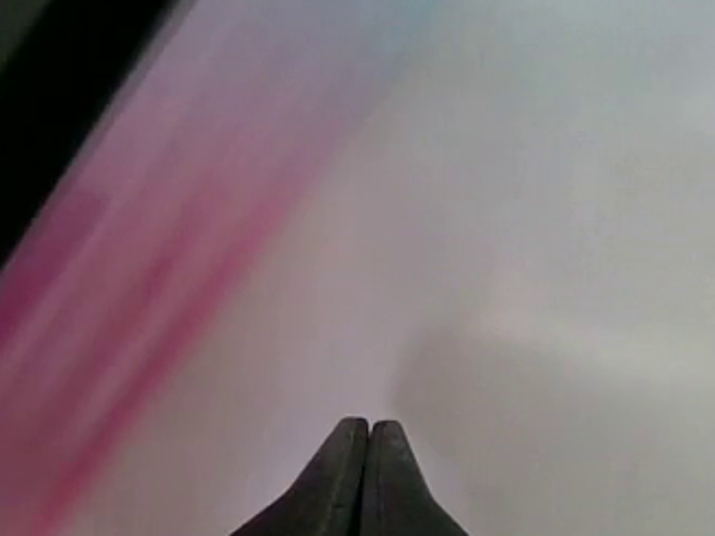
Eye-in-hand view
Given pixel 212,142 and pixel 423,528, return the one closer to the camera.
A) pixel 212,142
B) pixel 423,528
B

Pixel 286,375 is how far from the camera?
A) 0.17 m
B) 0.24 m
C) 0.34 m
A

Guess how far pixel 186,362 is from the lens.
A) 0.09 m
B) 0.17 m
C) 0.03 m
D) 0.05 m
B

